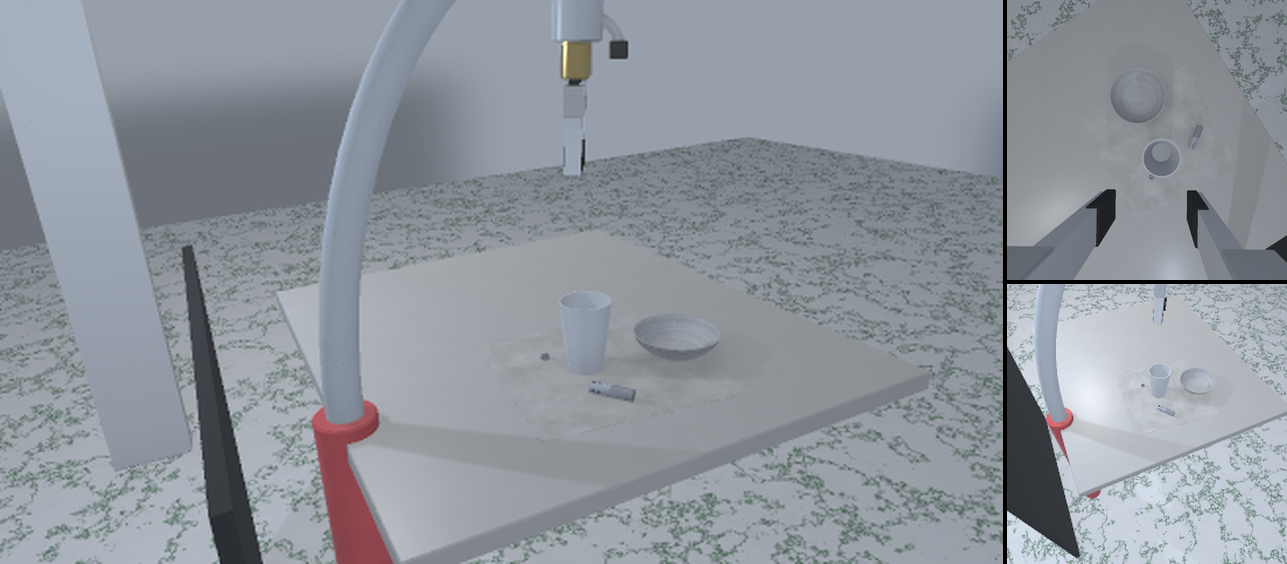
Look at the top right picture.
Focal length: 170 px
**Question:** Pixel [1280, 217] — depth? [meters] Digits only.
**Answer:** 0.434

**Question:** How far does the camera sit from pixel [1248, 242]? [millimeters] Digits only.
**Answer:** 443

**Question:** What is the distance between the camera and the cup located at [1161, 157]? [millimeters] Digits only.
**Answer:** 450

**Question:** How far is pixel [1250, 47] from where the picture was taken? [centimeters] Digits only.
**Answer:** 105.5

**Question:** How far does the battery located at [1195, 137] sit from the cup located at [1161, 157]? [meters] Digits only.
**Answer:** 0.105

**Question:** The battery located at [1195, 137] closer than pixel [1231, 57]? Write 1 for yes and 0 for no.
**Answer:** 1

